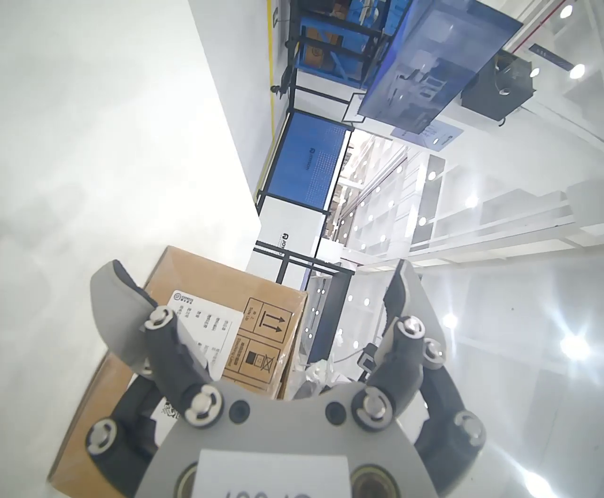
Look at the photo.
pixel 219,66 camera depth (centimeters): 132.1
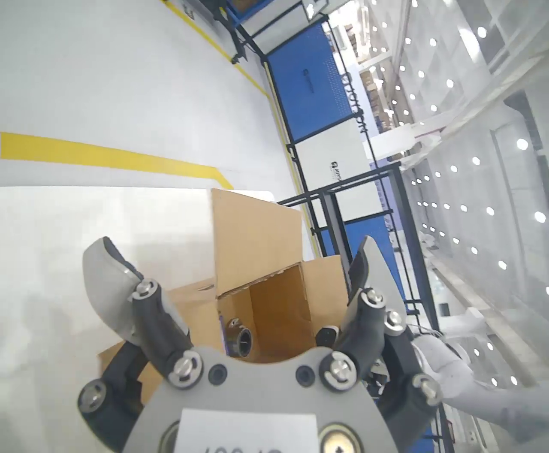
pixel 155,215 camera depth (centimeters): 36.3
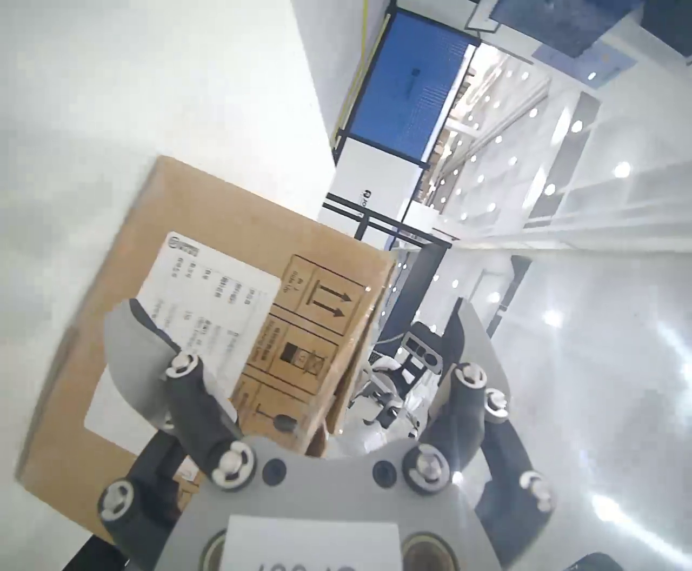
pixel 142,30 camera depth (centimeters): 11.4
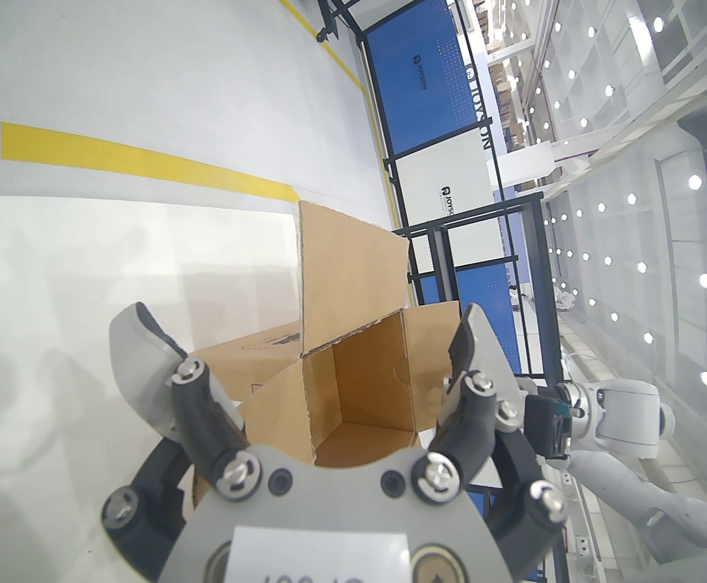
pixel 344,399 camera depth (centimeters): 53.6
